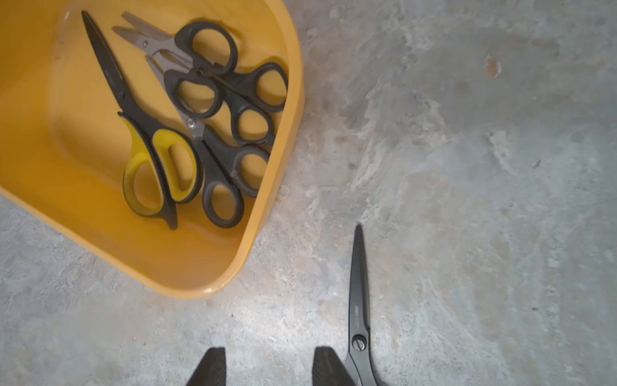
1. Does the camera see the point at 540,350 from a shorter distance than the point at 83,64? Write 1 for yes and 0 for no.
1
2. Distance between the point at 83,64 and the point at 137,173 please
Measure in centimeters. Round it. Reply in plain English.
Straight-line distance, the point at 83,64 to the point at 137,173: 10 centimetres.
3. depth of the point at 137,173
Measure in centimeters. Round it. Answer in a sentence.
The point at 137,173 has a depth from the camera of 22 centimetres.
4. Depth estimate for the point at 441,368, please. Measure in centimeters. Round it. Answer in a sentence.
The distance between the lens and the point at 441,368 is 20 centimetres.
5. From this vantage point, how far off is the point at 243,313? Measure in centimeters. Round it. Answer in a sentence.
The camera is separated from the point at 243,313 by 23 centimetres.
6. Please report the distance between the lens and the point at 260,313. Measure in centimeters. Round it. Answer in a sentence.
The z-distance from the camera to the point at 260,313 is 22 centimetres.
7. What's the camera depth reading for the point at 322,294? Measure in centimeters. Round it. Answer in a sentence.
As far as I can tell, the point at 322,294 is 21 centimetres from the camera.
